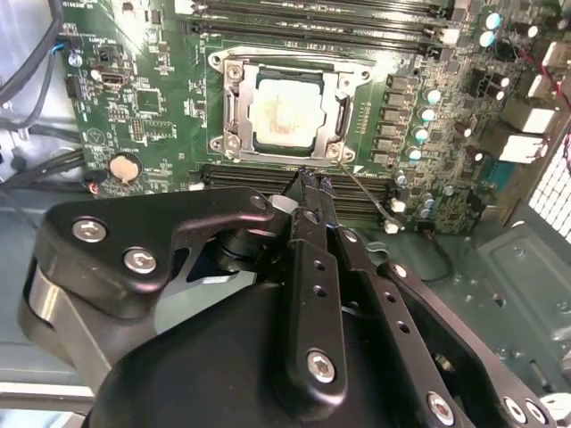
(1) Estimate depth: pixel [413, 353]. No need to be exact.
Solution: 7 centimetres
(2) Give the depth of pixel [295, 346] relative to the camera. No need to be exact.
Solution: 6 centimetres
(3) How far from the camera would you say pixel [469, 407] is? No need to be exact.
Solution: 8 centimetres
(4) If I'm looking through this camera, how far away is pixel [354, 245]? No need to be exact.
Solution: 12 centimetres
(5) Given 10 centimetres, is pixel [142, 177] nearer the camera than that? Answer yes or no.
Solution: no
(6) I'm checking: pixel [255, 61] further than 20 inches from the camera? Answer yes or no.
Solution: no
